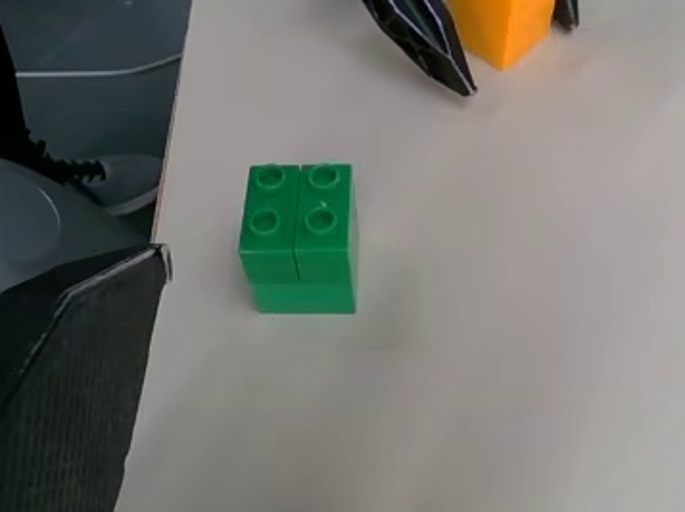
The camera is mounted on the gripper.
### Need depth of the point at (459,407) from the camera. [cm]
22 centimeters

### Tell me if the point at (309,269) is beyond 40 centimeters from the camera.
No

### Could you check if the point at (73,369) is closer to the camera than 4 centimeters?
No

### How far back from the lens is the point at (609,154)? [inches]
10 inches

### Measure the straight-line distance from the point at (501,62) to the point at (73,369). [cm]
25 centimeters

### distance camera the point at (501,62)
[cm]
29 centimeters

